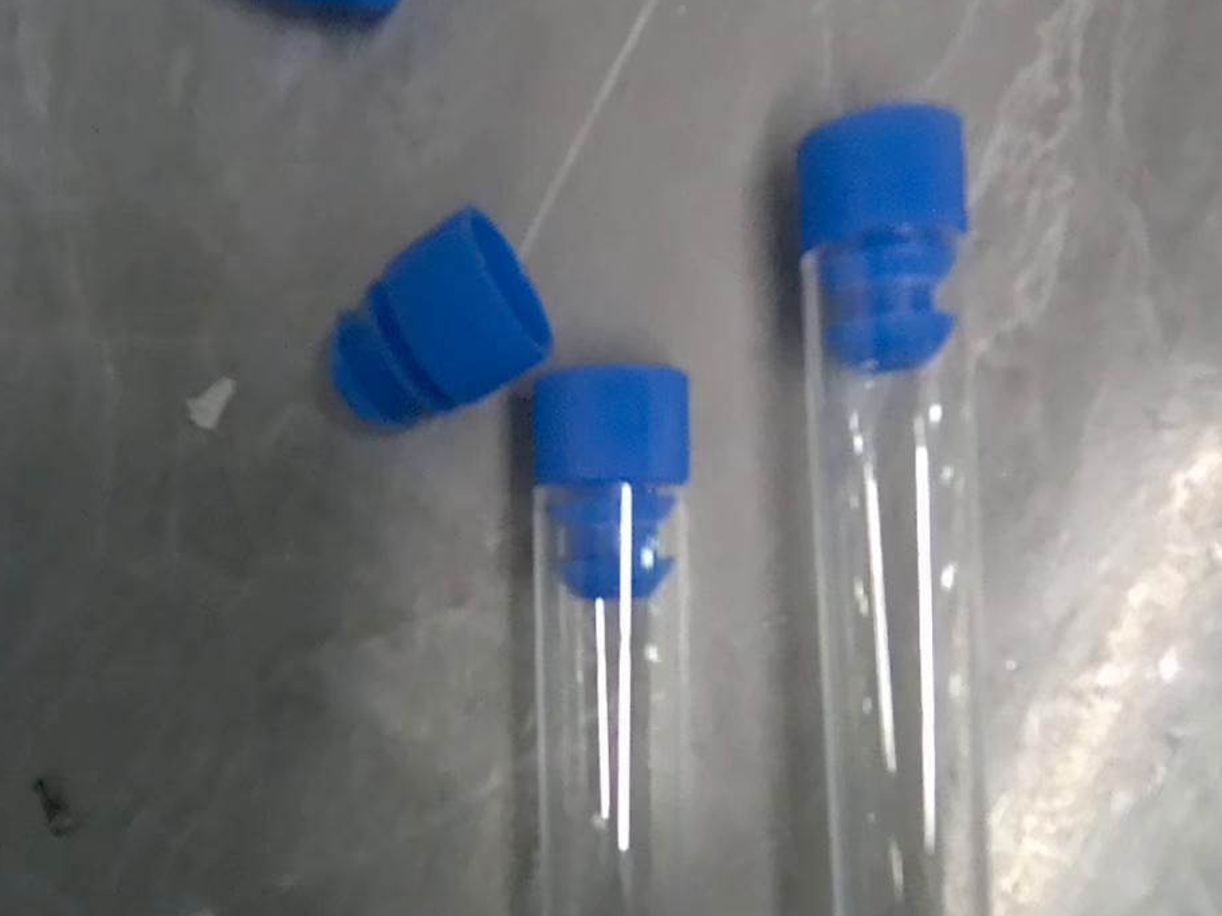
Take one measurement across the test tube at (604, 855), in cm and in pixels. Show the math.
True size ≈ 1.5 cm
Edge pixels: (540, 856), (681, 855)
Size in pixels = √((681 − 540)² + (856 − 855)²) = 141 px
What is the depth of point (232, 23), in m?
0.100
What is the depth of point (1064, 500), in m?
0.092
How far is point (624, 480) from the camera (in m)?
0.086
